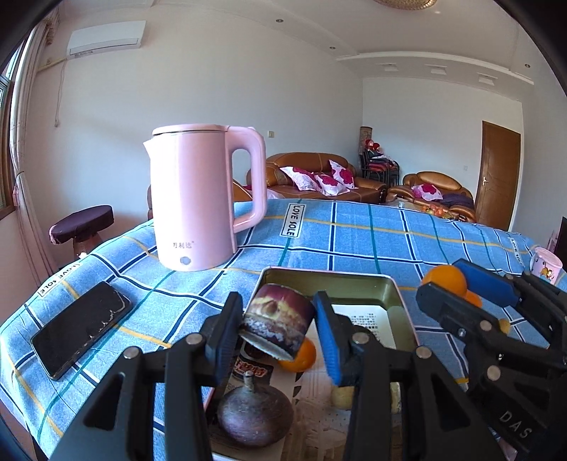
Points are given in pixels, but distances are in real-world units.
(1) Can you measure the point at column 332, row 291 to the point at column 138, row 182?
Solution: The distance separating the point at column 332, row 291 and the point at column 138, row 182 is roughly 84.3 in.
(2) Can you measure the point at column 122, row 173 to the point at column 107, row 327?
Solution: The distance separating the point at column 122, row 173 and the point at column 107, row 327 is roughly 80.0 in.
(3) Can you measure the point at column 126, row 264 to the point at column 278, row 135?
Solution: The distance separating the point at column 126, row 264 and the point at column 278, row 135 is roughly 109.9 in.
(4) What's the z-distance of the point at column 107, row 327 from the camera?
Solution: The distance from the camera to the point at column 107, row 327 is 7.0 in.
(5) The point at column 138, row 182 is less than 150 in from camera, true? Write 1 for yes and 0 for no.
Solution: 1
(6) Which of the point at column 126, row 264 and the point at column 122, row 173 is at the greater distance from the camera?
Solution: Between the point at column 122, row 173 and the point at column 126, row 264, the one that lies farther from the camera is the point at column 122, row 173.
